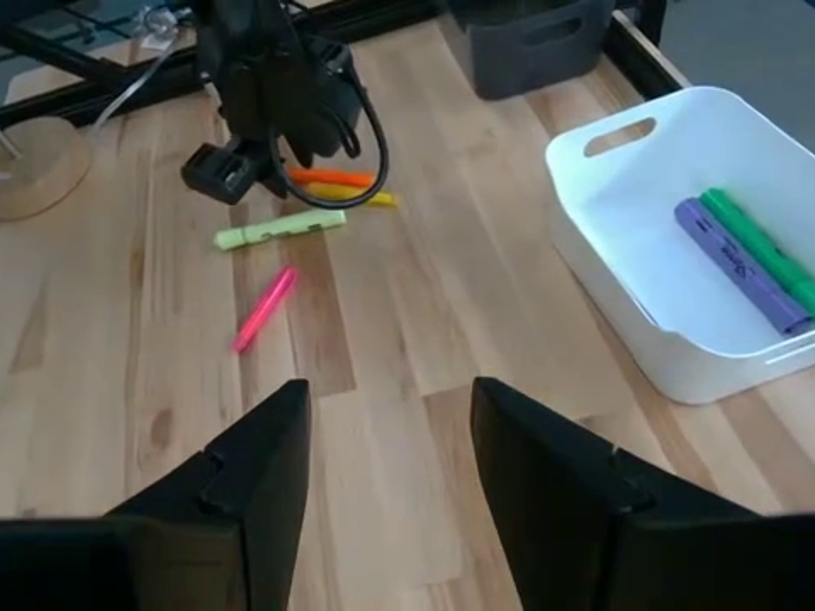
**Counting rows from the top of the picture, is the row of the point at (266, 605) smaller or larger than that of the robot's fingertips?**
The row number is larger for the point at (266, 605).

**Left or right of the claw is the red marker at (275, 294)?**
That's left.

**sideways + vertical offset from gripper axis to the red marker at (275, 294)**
To center the red marker at (275, 294) on the tool axis, the gripper moves 0.069 metres left and 0.098 metres down.

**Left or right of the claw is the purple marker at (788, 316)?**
That's right.

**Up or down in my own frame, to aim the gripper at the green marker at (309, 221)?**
In the gripper's own frame, pointing straight at the green marker at (309, 221) requires the gripper to move down.

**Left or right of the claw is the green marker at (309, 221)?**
That's left.

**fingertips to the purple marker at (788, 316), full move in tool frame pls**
Move the gripper 0.272 metres right, 0.073 metres down and 0.226 metres forward.

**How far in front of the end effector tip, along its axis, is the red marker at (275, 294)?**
Approximately 0.338 metres.

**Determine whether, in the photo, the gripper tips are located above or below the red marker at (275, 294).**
The gripper tips appear below the red marker at (275, 294) in the photo.

